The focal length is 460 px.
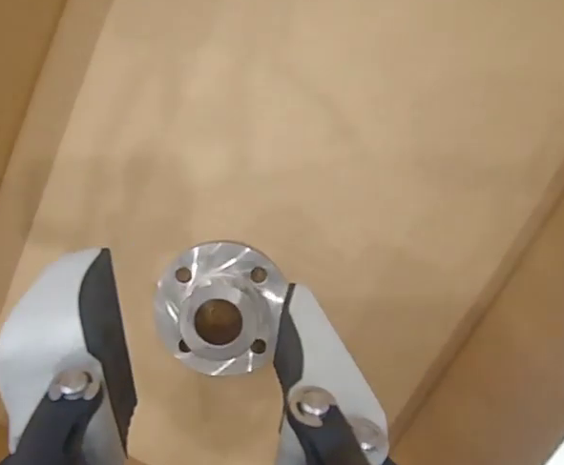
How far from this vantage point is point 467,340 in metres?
0.197

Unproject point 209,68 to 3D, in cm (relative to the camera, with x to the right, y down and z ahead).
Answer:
(-2.7, -6.2, 17.9)

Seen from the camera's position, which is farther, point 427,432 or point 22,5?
point 427,432

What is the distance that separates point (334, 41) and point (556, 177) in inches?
3.79

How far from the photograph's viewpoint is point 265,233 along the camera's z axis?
0.187 meters

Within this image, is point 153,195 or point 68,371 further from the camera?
point 153,195

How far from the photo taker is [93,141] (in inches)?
6.97

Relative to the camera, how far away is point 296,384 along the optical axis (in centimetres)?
10.2

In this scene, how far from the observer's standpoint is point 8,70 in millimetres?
154

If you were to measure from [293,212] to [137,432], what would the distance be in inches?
4.68

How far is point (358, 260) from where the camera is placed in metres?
0.191

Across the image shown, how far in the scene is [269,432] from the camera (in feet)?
0.642

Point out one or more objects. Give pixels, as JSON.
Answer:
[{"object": "metal flange", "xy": [221, 323]}]

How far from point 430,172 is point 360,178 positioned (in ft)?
0.084

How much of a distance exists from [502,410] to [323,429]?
4.11 inches

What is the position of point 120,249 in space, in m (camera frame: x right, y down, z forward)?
(-0.066, 0.006, 0.182)

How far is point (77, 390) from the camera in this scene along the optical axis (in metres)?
0.082

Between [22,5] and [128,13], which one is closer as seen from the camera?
[22,5]
